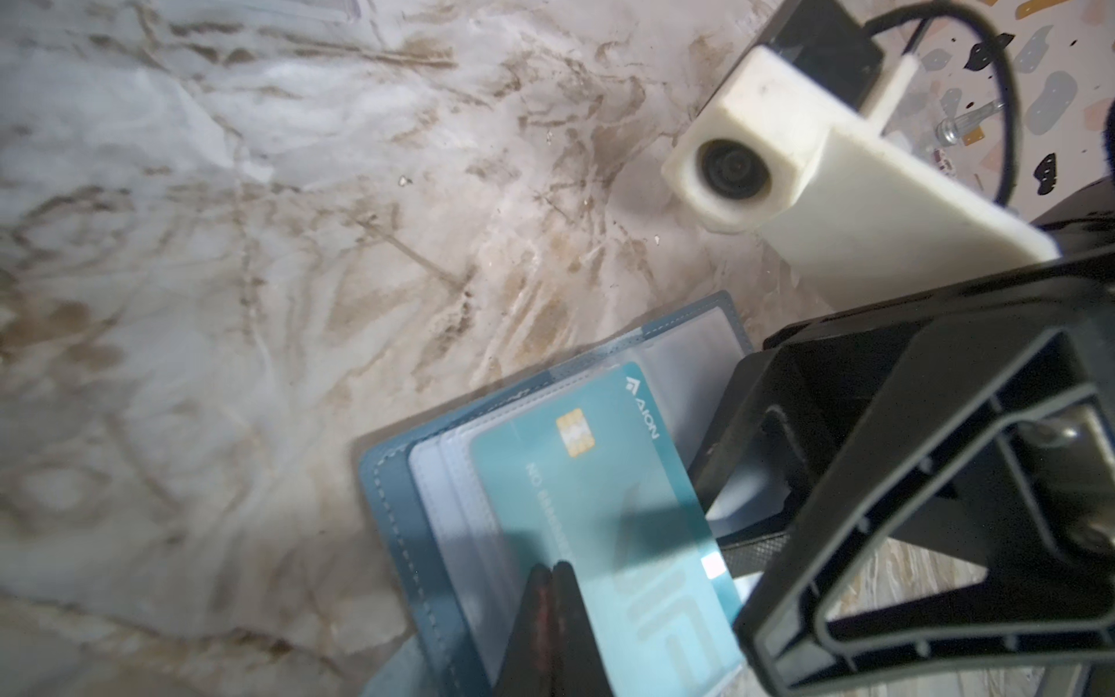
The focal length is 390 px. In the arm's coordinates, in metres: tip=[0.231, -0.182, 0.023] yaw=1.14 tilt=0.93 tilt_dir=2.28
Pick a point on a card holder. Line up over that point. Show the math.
Card holder: at (387, 502)
Spot straight below the gripper: (526, 576)
Gap right in the picture: about -0.039 m
Gap up in the picture: about 0.017 m
Picture right, in the arm's axes = (cos(yaw), sin(yaw)) = (cos(1.14), sin(1.14)) = (0.418, 0.909)
Picture up, in the arm's axes = (-sin(yaw), cos(yaw)) = (-0.909, 0.418)
Move = gap right * picture right + gap up * picture up = -0.039 * (0.418, 0.909) + 0.017 * (-0.909, 0.418) = (-0.032, -0.028) m
Target = tip + move = (0.231, -0.182) + (-0.032, -0.028) = (0.199, -0.210) m
Length of the move = sqrt((-0.032)^2 + (-0.028)^2) = 0.043 m
Lined up before the move (within 0.02 m)? 0.043 >= 0.02, so no
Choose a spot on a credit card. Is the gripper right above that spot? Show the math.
Credit card: at (603, 502)
Spot straight below the gripper: (526, 576)
Gap right in the picture: about 0.012 m
Gap up in the picture: about 0.018 m
Picture right, in the arm's axes = (cos(yaw), sin(yaw)) = (cos(1.14), sin(1.14)) = (0.418, 0.909)
Picture up, in the arm's axes = (-sin(yaw), cos(yaw)) = (-0.909, 0.418)
Move = gap right * picture right + gap up * picture up = 0.012 * (0.418, 0.909) + 0.018 * (-0.909, 0.418) = (-0.011, 0.018) m
Target = tip + move = (0.231, -0.182) + (-0.011, 0.018) = (0.220, -0.164) m
Length of the move = sqrt((-0.011)^2 + 0.018^2) = 0.021 m
Lined up (within 0.02 m)? 0.021 >= 0.02, so no
